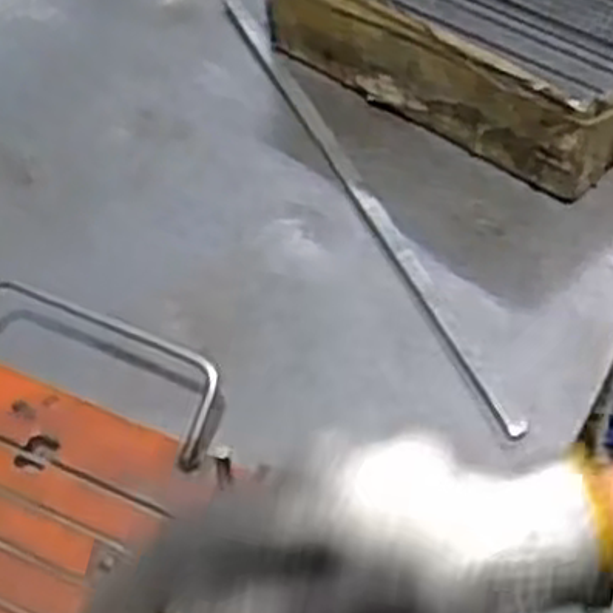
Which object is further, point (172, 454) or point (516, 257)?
point (516, 257)

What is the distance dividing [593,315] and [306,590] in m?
0.257

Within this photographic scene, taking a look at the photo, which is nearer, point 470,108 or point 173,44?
point 470,108

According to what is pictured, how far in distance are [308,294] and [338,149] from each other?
0.105 m

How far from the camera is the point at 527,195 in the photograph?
0.600 m

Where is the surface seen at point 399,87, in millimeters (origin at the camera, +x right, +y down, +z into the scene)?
(53, -125, 621)

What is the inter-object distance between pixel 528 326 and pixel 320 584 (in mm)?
238

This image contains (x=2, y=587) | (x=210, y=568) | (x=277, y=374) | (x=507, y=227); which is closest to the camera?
(x=210, y=568)

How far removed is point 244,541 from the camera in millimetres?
345

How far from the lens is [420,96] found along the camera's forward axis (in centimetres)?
61.5

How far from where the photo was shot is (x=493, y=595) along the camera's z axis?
0.346m

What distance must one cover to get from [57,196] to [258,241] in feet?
0.385

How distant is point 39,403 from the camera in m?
0.517

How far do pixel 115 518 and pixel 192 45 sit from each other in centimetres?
33.4

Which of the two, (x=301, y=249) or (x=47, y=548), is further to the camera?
(x=301, y=249)

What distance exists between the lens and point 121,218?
60.4cm

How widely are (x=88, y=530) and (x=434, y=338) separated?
0.183m

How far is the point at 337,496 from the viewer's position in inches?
13.73

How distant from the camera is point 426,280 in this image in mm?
559

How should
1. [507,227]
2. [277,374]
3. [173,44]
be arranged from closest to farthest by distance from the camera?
[277,374] → [507,227] → [173,44]

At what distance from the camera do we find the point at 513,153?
58.8 centimetres

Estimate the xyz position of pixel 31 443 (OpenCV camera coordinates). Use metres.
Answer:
(-0.122, 0.061, 0.507)

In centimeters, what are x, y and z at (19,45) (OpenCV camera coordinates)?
(-18.3, -16.7, 70.7)
